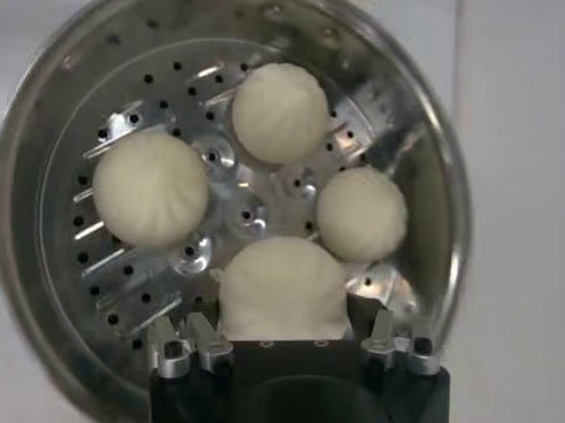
Between the surface at (107, 29) and the surface at (493, 376), how far is it (inches)? Round it. 19 in
When you look at this photo, can you tell me which of the two, the surface at (96, 150) or the surface at (76, 372), is positioned farther away from the camera that took it? The surface at (96, 150)
Depth estimate for the surface at (493, 376), please. Answer in inches. Round it. 17 in
Find the distance between the surface at (528, 274) and the surface at (144, 175). Answer in inches. Round it. 16 in
